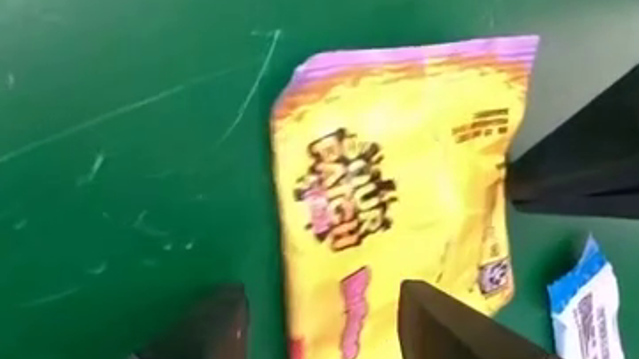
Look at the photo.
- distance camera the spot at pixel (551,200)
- 15.7 cm
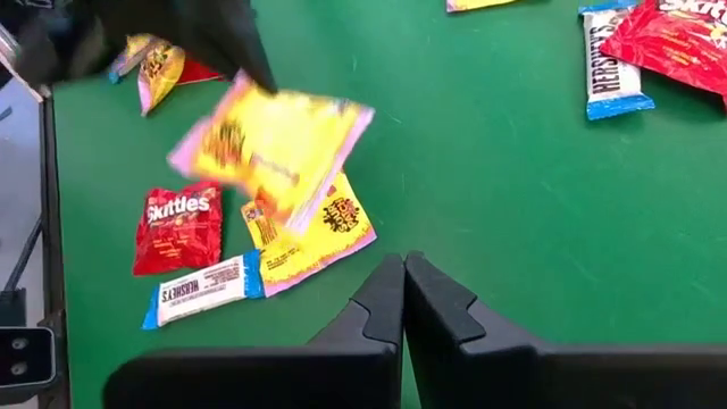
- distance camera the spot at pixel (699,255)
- 18.5 cm
